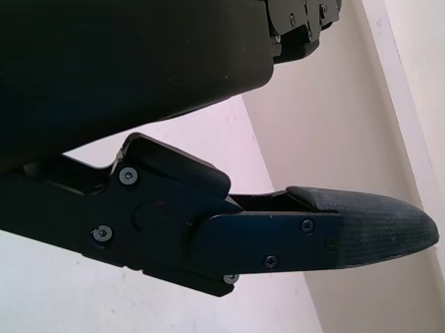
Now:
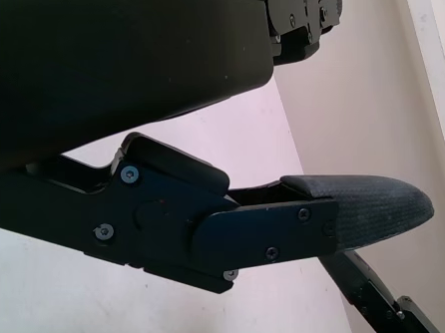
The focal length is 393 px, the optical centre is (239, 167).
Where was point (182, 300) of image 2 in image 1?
[150, 321]
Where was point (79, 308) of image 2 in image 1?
out of view
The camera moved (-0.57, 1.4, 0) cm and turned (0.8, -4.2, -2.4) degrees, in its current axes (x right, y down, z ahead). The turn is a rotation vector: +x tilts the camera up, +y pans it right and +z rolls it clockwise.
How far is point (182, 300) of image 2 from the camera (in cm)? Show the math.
Same point in image 1: (150, 321)
Lens distortion: small
Corrected for the turn = (150, 321) rotated by (-0.8, 4.2, 2.4) degrees = (173, 322)
Disparity in y = 322 − 300 = 22 px
Pixels from centre = 322 − 167 = 155 px
Depth = (focal length × move down − pixels from centre × move ahead) ÷ disparity = (393 × 1.4 − 155 × 0) ÷ 22 = (550.2 − 0) ÷ 22 = 550.2 ÷ 22 = 25.0 cm
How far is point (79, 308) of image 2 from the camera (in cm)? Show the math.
Same point in image 1: out of view, so can't triangulate
Estimated depth ≈ 18.8 cm
